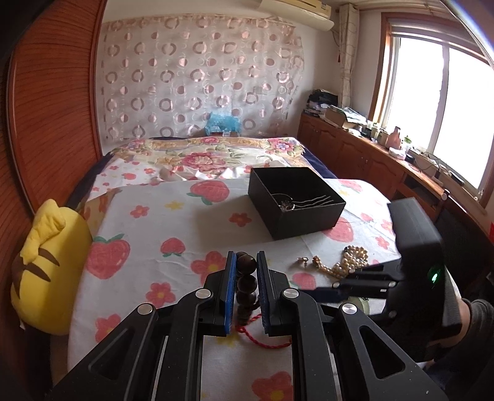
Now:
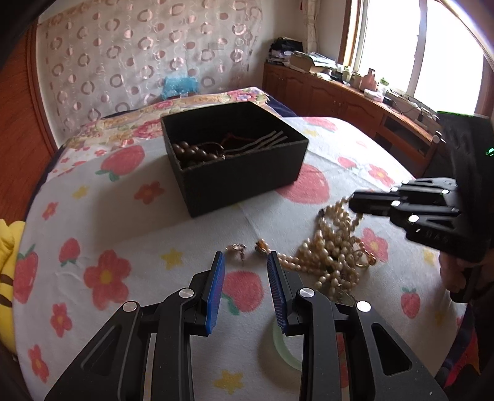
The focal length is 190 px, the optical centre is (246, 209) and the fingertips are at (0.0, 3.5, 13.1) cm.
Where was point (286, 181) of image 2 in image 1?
[328, 226]
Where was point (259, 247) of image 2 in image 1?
[315, 260]
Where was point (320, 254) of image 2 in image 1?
[347, 270]
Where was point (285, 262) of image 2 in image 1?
[328, 270]
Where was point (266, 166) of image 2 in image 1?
[321, 216]
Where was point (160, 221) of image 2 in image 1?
[252, 239]
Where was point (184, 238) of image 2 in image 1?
[270, 251]
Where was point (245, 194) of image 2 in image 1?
[306, 230]
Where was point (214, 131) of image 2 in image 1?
[279, 183]
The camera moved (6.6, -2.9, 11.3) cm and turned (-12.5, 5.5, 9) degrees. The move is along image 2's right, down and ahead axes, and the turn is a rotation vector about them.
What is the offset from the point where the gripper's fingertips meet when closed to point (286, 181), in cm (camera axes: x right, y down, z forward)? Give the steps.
In image 1: (328, 226)
Lens distortion: too large to triangulate
Depth by eye ≈ 20.3 cm
Right of the camera = (x - centre x) × depth / focal length = (286 - 246) × 20.3 / 190 = 4.3 cm
Down from the camera = (y - centre y) × depth / focal length = (181 - 209) × 20.3 / 190 = -3.0 cm
Offset = (right, down, depth) - fingertips = (4.3, -3.0, 20.3) - (0.0, 3.5, 13.1) = (4.3, -6.5, 7.2) cm
Between the fingers? no
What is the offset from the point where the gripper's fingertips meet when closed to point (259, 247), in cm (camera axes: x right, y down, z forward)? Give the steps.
In image 1: (315, 260)
Lens distortion: too large to triangulate
Depth by eye ≈ 15.5 cm
Right of the camera = (x - centre x) × depth / focal length = (259 - 246) × 15.5 / 190 = 1.1 cm
Down from the camera = (y - centre y) × depth / focal length = (247 - 209) × 15.5 / 190 = 3.1 cm
Offset = (right, down, depth) - fingertips = (1.1, 3.1, 15.5) - (0.0, 3.5, 13.1) = (1.1, -0.4, 2.4) cm
Between the fingers? no
